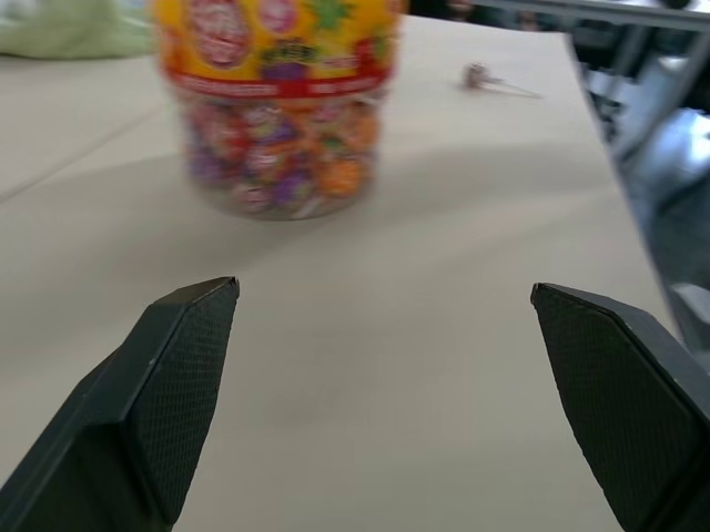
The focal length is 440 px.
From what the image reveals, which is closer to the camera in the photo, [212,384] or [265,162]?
[212,384]

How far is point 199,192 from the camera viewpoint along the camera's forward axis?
0.863ft

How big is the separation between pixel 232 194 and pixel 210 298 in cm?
18.6

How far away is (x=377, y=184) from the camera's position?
281mm

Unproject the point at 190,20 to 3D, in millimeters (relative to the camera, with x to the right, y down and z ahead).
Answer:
(-77, -116, 205)

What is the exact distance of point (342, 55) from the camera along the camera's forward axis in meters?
0.21

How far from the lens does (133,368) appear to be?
0.06m

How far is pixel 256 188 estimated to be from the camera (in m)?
0.25

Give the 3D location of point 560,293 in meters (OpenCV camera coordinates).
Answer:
(0.043, 0.006, 0.091)

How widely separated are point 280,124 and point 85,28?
0.37 meters

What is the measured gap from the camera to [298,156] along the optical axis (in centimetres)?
24.0

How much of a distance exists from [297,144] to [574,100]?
1.075 ft

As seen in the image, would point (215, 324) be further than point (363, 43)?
No

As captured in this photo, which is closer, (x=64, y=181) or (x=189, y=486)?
(x=189, y=486)

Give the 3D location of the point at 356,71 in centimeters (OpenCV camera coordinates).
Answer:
(0.2, -9.6, 21.6)

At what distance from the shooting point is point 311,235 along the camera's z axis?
237 mm

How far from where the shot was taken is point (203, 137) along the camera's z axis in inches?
9.66

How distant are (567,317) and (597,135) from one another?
34.6 centimetres

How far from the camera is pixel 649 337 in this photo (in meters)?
0.07

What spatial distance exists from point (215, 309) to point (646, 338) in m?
0.08

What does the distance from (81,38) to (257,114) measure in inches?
14.26
